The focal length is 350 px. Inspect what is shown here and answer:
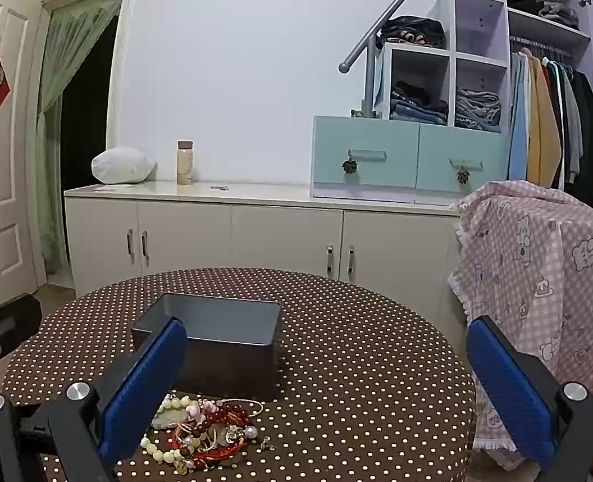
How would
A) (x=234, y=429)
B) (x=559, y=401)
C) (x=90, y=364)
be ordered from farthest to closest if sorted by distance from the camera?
(x=90, y=364)
(x=234, y=429)
(x=559, y=401)

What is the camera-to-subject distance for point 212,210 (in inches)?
45.84

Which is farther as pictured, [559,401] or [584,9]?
[584,9]

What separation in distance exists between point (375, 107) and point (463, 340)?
3.100ft

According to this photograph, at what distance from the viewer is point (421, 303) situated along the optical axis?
1.165 metres

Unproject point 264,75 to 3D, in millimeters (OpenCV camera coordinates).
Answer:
(-157, -755, 1465)

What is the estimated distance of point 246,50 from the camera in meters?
1.444

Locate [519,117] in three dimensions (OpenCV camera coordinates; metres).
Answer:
(0.810, -0.445, 1.018)

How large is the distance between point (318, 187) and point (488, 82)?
85.0cm

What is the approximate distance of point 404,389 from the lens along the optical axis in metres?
0.324

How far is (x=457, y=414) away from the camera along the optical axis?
27.8cm

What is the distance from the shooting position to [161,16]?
1.437 metres

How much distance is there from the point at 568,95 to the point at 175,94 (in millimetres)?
1760

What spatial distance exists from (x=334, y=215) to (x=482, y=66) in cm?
83.1

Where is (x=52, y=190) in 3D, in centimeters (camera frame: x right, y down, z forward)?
(-182.9, -34.3, 209.9)

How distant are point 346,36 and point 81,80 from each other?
1.828 m

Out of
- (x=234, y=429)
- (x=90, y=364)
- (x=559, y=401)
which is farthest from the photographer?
(x=90, y=364)

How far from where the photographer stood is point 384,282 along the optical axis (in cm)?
116.2

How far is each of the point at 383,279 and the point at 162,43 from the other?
5.055 feet

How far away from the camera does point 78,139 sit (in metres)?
2.074

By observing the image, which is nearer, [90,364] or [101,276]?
[90,364]

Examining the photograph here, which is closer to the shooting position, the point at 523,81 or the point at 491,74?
the point at 523,81

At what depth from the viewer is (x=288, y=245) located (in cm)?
116.5
